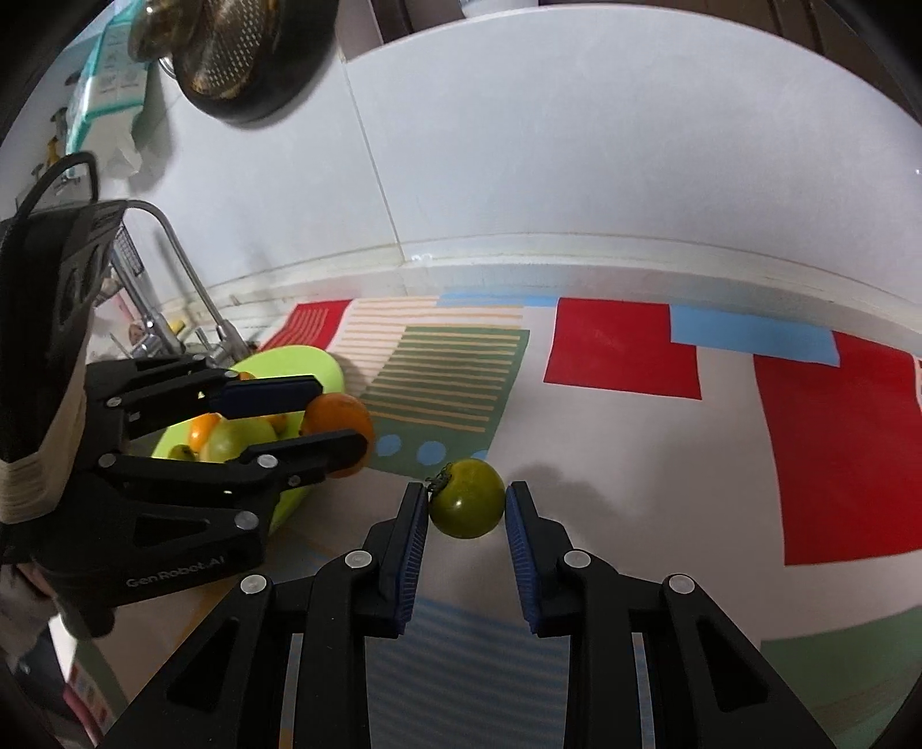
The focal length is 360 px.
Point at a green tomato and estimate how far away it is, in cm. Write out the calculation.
Pixel: (468, 492)
Opposite edges: (466, 458), (466, 538)
Span in the image = 538 - 458 = 80 px
Real span ≈ 2.8 cm
Depth = focal length × real span / span in the image = 360 × 2.8 / 80 = 12.6 cm
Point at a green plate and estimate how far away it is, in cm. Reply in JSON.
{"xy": [289, 360], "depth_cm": 28.5}
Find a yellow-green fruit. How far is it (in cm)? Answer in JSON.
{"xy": [180, 451], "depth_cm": 21.7}
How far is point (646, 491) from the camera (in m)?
0.158
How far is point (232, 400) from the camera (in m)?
0.137
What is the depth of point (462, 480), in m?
0.117
